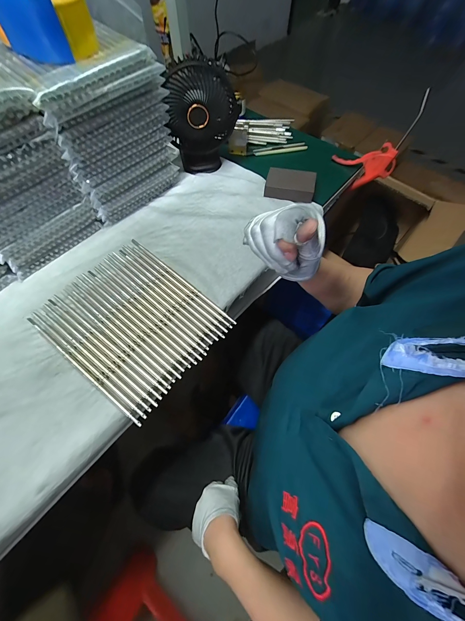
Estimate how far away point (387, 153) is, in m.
0.464
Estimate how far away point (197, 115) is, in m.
0.468
